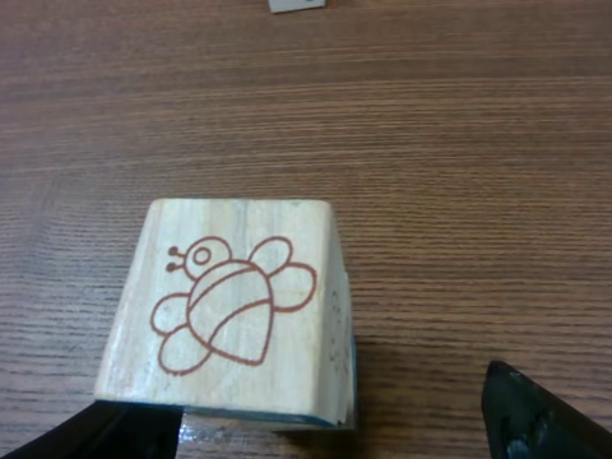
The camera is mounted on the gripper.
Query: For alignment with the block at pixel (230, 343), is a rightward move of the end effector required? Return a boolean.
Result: false
